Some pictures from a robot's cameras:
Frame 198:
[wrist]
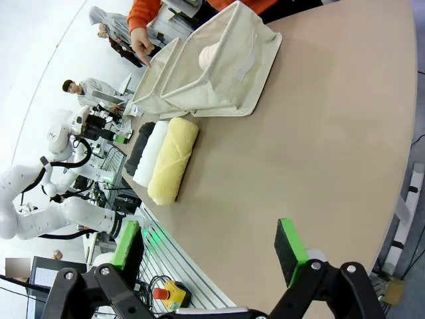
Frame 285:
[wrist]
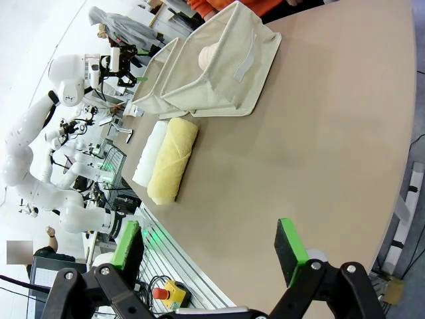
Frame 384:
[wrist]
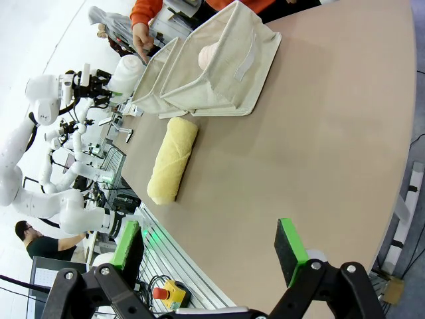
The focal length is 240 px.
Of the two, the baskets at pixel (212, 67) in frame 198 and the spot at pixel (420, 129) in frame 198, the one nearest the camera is the baskets at pixel (212, 67) in frame 198.
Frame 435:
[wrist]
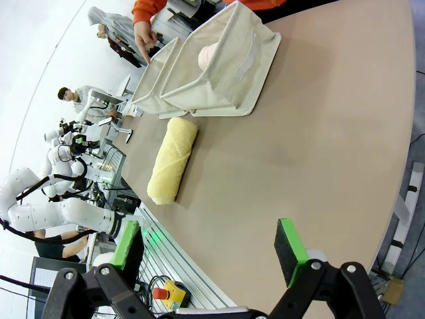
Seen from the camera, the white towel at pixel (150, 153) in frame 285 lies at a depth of 69.9 centimetres.
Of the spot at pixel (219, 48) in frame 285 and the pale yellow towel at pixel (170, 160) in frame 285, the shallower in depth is the spot at pixel (219, 48) in frame 285.
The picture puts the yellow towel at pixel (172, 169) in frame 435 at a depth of 58.7 centimetres.
